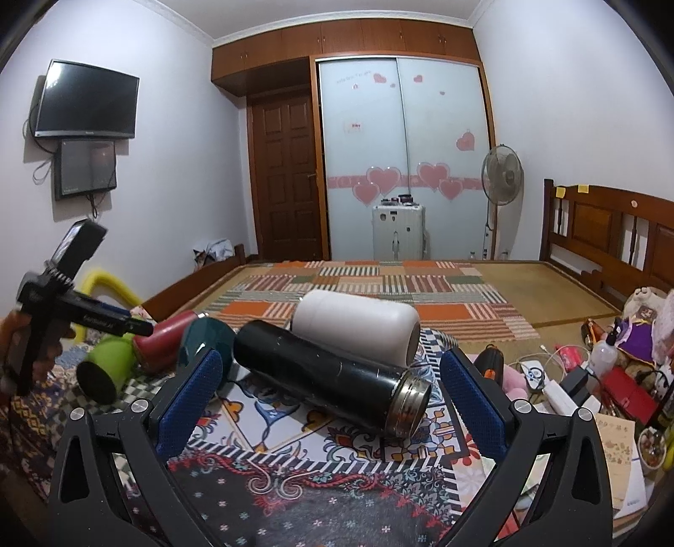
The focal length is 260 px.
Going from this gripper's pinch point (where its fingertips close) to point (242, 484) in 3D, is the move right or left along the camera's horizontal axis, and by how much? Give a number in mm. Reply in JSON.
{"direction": "left", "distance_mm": 68}

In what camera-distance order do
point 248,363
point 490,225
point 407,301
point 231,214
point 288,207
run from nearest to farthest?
point 248,363 < point 407,301 < point 490,225 < point 231,214 < point 288,207

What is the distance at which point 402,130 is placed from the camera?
1.852 metres

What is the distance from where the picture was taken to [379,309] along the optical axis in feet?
0.857

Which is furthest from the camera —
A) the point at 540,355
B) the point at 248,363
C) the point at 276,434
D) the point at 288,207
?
the point at 288,207

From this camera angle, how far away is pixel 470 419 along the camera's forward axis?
75 millimetres

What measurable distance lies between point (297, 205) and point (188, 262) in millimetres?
1381

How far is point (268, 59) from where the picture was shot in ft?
5.595

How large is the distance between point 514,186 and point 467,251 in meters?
0.804

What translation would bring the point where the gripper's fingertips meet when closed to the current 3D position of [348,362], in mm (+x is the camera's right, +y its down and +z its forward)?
(15, 33, 82)

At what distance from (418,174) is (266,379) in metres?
2.115

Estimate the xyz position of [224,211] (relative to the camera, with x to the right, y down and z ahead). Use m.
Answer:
(-1.050, -0.683, 2.408)

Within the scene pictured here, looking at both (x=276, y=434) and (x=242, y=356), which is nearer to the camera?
(x=276, y=434)

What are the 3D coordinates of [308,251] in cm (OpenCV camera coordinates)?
(-24.0, -31.1, 292.2)

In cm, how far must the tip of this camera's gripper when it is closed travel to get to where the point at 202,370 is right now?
6.5

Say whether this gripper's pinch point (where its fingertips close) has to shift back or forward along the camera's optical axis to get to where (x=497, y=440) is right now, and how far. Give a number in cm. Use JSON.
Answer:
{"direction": "back", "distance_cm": 7.2}

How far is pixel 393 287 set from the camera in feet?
3.399

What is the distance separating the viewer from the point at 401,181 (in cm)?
200.2

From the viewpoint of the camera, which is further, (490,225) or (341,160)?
(341,160)

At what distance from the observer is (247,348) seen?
26.1 centimetres

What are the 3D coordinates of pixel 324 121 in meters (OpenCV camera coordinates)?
(-0.042, -1.345, 1.933)

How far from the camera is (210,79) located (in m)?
1.796

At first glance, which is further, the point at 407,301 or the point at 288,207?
the point at 288,207

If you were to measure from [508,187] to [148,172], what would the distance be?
95.48 inches

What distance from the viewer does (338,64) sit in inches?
67.50

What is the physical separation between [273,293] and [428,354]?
0.832 m

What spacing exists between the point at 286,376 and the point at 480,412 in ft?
0.619
